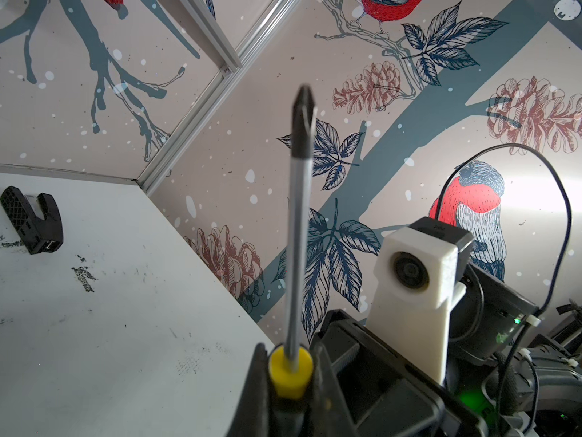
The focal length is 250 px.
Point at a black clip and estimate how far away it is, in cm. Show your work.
Location: (34, 219)
Endpoints: (24, 195), (54, 251)
Size in pixels = √((54 − 24)² + (251 − 195)²) = 64 px
True size ≈ 8.9 cm
Depth = focal length × true size ÷ size in pixels = 250 × 8.9 ÷ 64 = 34.8 cm
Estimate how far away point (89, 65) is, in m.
0.437
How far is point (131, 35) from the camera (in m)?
0.453
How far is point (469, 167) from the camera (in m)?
0.572
